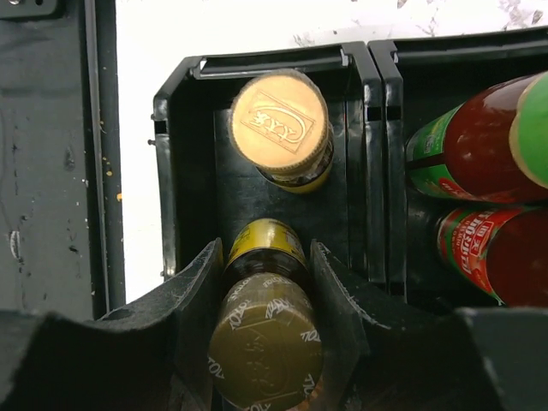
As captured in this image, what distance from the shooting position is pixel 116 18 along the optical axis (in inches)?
10.32

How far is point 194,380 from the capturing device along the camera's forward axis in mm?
93

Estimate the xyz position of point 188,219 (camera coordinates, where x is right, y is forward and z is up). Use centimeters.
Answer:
(-5.1, 20.4, -0.8)

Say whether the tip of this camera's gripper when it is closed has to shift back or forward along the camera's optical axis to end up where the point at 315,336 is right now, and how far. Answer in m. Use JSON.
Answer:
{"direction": "back", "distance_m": 0.054}

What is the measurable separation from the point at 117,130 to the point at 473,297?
0.954ft

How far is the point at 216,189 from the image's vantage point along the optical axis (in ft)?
0.840

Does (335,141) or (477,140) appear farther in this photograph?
(335,141)

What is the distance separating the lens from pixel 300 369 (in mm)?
95

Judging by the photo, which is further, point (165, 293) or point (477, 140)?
point (477, 140)

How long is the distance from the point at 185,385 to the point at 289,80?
8.6 cm

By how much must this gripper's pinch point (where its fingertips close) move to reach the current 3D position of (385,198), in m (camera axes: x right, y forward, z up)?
(0.059, 0.020, 0.025)

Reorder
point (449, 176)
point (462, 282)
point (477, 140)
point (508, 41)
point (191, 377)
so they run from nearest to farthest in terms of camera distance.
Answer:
point (191, 377) → point (477, 140) → point (449, 176) → point (508, 41) → point (462, 282)

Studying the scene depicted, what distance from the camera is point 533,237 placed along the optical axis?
137mm

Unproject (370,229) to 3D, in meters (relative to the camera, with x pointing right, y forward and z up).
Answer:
(0.049, 0.169, -0.012)

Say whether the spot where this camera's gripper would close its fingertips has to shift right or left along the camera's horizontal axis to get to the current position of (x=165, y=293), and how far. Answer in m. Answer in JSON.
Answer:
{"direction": "left", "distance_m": 0.027}

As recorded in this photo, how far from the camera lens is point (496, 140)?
0.120 metres

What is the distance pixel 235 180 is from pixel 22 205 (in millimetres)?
180

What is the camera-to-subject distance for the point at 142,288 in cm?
27.0

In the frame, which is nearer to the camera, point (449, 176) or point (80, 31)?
point (449, 176)

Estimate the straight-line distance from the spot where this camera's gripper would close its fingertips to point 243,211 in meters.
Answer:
0.109

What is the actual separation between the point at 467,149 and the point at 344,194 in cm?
11.2

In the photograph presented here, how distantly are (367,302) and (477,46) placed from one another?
0.193 meters

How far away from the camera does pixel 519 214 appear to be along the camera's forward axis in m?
0.156

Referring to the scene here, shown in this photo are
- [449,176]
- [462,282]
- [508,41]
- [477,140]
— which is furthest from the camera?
[462,282]

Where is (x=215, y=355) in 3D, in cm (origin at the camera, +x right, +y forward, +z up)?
(-1.6, 9.6, -4.3)

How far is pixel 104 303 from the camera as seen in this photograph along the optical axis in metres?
0.277

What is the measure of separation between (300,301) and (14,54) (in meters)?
0.313
